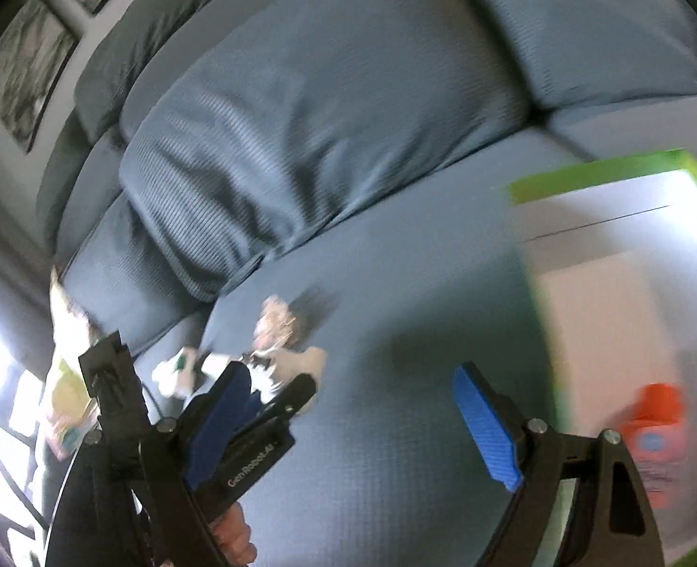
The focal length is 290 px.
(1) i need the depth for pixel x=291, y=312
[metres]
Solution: 0.356 m
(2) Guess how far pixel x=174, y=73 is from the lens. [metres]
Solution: 0.351 m
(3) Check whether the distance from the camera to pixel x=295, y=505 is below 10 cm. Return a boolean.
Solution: false
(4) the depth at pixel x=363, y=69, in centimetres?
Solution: 27.2 cm
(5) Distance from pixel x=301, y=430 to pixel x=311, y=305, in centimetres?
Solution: 14.7 cm
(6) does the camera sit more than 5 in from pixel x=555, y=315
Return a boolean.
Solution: true
